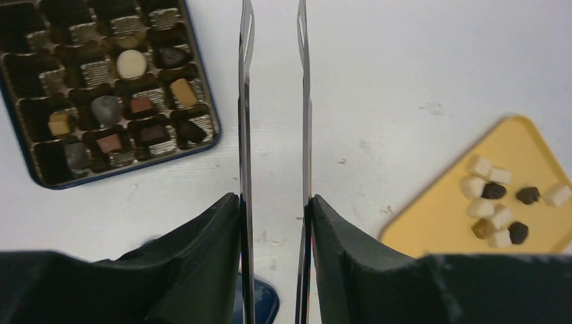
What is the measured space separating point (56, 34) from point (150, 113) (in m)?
0.11

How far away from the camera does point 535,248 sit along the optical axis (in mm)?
445

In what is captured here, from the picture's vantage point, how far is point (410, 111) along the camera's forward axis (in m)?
0.41

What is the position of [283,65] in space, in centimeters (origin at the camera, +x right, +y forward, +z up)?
(-0.1, 37.1, 12.7)

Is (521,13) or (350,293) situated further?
(521,13)

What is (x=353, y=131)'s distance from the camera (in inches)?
15.34

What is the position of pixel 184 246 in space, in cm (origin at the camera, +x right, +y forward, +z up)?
(-2.8, 8.1, -2.2)

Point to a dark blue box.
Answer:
(210, 115)

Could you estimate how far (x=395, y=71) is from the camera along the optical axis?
40.0 cm

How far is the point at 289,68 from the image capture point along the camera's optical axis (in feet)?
1.22

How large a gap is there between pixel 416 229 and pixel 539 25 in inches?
14.58

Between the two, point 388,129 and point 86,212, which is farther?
point 388,129

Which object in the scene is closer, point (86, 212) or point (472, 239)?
point (86, 212)

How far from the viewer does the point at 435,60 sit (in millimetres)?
411

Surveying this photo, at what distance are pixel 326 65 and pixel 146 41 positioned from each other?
0.701 ft

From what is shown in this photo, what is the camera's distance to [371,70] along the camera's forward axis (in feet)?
1.29

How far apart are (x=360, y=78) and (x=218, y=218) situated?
339 millimetres

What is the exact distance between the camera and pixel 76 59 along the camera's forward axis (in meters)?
0.29
